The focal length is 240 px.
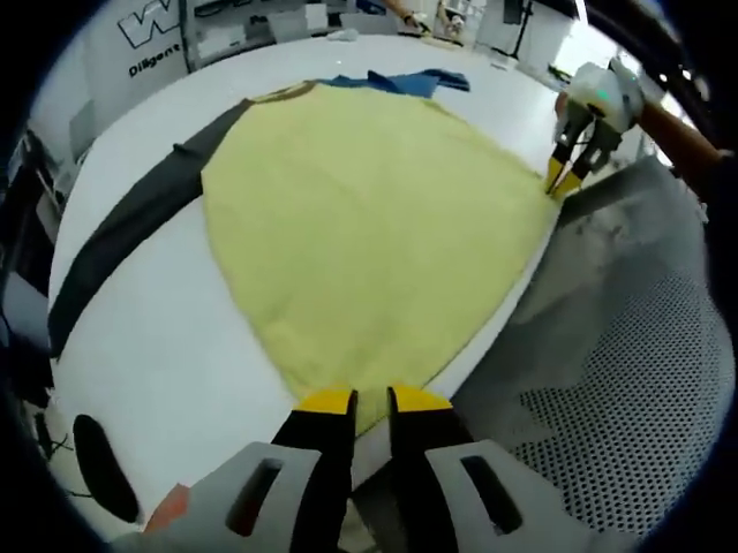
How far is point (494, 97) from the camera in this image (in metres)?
0.428

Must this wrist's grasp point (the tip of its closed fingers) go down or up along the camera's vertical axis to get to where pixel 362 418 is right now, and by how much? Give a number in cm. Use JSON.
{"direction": "down", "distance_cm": 3.1}

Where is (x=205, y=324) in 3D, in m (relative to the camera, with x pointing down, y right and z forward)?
(0.033, -0.113, 0.135)

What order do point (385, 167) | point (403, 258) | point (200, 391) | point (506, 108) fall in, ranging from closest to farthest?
point (200, 391), point (403, 258), point (385, 167), point (506, 108)

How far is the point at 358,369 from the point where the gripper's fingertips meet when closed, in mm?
14

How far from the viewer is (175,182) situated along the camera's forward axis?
0.610 ft

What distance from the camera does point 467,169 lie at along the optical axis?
0.772 ft

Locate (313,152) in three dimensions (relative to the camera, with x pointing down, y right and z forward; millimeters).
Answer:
(-123, -61, 218)

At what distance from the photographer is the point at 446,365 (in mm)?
144

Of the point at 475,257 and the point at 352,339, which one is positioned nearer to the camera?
the point at 352,339

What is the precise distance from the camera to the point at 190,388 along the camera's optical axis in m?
0.113

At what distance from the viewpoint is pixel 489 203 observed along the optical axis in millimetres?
215

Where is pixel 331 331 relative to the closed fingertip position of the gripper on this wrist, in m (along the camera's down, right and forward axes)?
(-0.017, -0.023, 0.020)

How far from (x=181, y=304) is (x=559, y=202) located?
41.3 cm

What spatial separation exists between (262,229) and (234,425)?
0.139 metres

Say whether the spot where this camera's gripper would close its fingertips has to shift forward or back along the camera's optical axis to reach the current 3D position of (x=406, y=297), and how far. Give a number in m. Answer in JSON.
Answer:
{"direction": "forward", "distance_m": 0.036}

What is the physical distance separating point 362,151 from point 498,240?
0.515 feet

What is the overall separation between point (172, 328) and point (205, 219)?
96 mm

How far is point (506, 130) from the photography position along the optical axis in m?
0.323

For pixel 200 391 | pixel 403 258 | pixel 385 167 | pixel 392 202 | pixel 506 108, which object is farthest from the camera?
pixel 506 108

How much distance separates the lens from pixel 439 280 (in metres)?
0.169

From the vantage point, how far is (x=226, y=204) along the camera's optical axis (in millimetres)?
177

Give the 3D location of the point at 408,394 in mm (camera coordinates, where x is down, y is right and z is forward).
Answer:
(53, 15, 99)

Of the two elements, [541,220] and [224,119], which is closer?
[541,220]

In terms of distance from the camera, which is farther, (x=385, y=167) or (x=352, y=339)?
(x=385, y=167)

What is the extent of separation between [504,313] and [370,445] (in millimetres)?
129

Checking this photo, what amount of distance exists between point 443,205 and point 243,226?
0.168 metres
